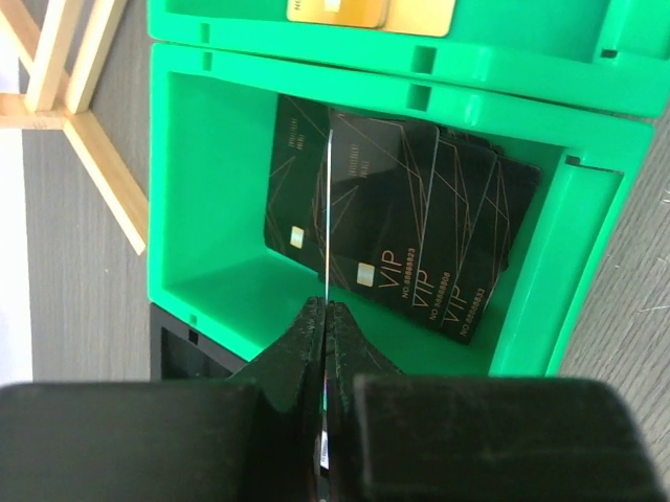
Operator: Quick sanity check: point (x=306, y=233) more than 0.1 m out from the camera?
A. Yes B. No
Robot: A. Yes
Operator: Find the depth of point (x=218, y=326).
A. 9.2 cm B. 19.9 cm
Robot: B. 19.9 cm
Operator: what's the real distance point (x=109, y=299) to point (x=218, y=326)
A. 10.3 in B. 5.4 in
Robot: A. 10.3 in
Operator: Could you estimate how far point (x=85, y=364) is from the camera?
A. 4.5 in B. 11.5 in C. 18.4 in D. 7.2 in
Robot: C. 18.4 in
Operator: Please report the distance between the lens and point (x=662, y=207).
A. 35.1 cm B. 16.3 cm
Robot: B. 16.3 cm
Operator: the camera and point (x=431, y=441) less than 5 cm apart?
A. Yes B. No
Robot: A. Yes
